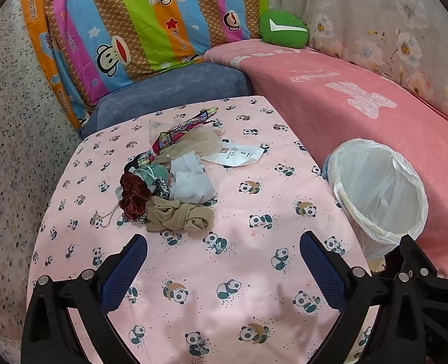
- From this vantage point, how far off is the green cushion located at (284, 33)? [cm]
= 92
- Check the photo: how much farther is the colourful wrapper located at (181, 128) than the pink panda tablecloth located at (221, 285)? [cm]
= 13
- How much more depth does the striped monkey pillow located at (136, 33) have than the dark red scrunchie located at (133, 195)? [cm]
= 40
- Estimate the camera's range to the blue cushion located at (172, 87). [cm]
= 73
